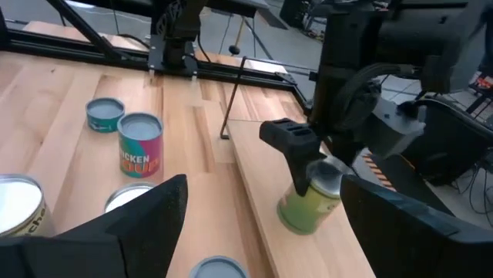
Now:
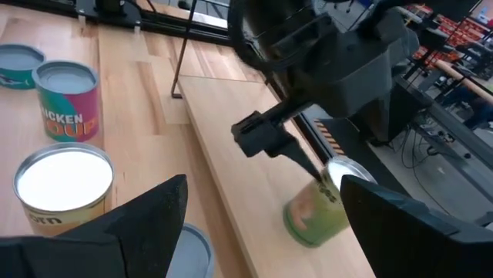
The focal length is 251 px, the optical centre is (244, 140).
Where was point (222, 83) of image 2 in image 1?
hidden
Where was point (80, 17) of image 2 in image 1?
[150, 71]
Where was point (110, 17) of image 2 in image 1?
[174, 69]
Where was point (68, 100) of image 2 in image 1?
[140, 144]
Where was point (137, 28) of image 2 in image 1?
[194, 77]
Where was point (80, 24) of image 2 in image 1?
[150, 76]
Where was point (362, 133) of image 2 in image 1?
[418, 171]
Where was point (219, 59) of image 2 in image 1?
[263, 101]
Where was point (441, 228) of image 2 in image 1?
on the gripper
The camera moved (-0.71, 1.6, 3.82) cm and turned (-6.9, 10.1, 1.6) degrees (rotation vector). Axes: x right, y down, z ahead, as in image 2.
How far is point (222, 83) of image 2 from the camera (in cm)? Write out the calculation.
Same point in image 1: hidden, so can't triangulate
Estimated depth ≈ 47.9 cm
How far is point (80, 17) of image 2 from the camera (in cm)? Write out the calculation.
Same point in image 1: (150, 71)
Lens distortion: small
Without the rotation = (150, 71) rotated by (6.9, -10.1, -1.6) degrees = (87, 33)
Parallax in y = 33 - 17 = 16 px
Pixels from centre = 33 - 140 = -107 px
Depth = (focal length * move down - pixels from centre * move ahead) / parallax = (251 * 1.6 - (-107) * 3.82) / 16 = (401.6 - (-408.74)) / 16 = 810.34 / 16 = 50.6 cm
